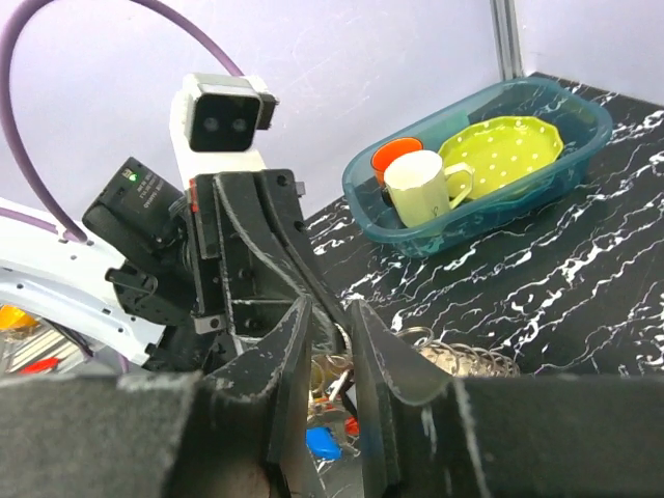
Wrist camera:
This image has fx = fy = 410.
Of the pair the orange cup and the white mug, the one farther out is the orange cup.
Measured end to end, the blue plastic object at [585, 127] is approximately 37 cm.
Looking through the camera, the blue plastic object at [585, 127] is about 56 cm away.
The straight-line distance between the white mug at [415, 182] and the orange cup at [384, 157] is 14 cm.
